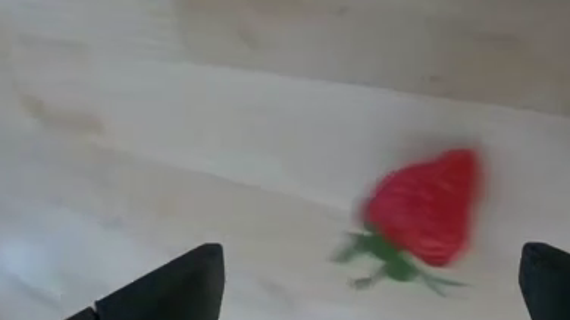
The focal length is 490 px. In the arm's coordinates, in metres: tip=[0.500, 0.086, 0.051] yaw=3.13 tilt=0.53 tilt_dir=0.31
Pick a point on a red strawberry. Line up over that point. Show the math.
Red strawberry: pixel (420, 207)
Going straight down, the gripper lands at: (428, 201)
Gap right in the picture ≈ -0.002 m
Gap up in the picture ≈ -0.002 m
Picture right, in the arm's axes = (cos(yaw), sin(yaw)) = (cos(3.13), sin(3.13)) = (-1.000, 0.012)
Picture up, in the arm's axes = (-sin(yaw), cos(yaw)) = (-0.012, -1.000)
Move = gap right * picture right + gap up * picture up = -0.002 * (-1.000, 0.012) + (-0.002) * (-0.012, -1.000) = (0.002, 0.002) m
New position = tip + move = (0.500, 0.086) + (0.002, 0.002) = (0.502, 0.088) m
Distance to move = sqrt(0.002^2 + 0.002^2) = 0.003 m
Lined up to begin with (within 0.02 m)? 0.003 < 0.02, so yes
